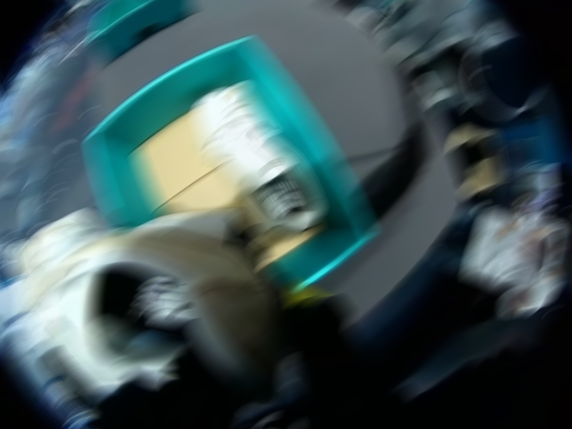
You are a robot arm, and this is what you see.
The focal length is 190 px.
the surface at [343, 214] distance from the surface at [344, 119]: 25 cm
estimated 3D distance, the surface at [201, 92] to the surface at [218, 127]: 11 cm
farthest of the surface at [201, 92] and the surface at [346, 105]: the surface at [346, 105]
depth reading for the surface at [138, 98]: 19 cm
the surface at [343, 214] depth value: 28 cm
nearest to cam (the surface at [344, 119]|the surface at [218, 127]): the surface at [218, 127]
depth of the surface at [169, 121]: 30 cm
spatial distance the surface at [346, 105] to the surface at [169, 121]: 40 cm
